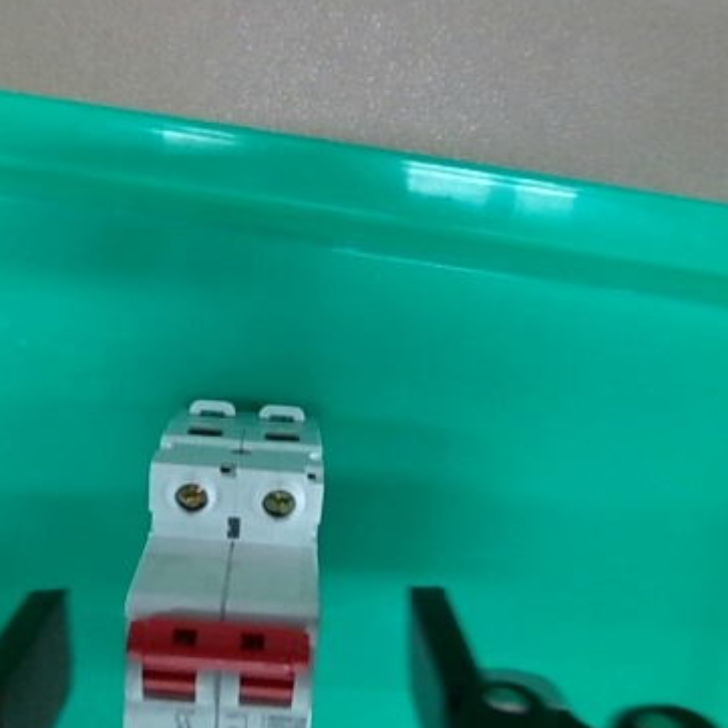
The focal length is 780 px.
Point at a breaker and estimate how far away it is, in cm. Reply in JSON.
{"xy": [224, 598], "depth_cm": 14.4}
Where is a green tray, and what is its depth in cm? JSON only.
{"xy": [626, 417], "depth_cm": 20.1}
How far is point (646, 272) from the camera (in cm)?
17.4
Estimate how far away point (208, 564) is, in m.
0.153
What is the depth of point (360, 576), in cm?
21.2
